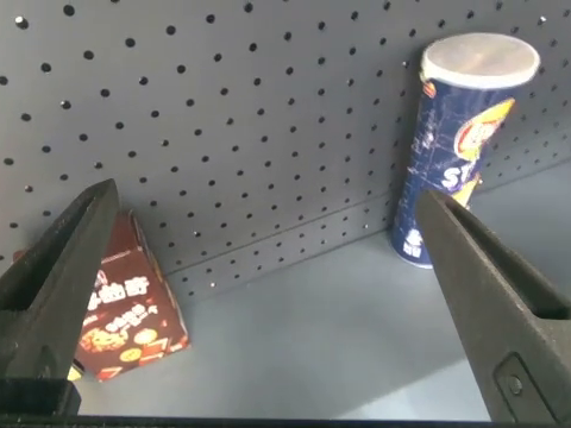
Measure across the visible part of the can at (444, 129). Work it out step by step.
True span ~ 19.0 cm
Opposite edges: (391, 233), (494, 33)
Apparent span = sqrt((494 - 391)**2 + (233 - 33)**2) = 225 px
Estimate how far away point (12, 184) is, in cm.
25.4
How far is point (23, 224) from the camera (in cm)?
27.5
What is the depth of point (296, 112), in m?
0.291
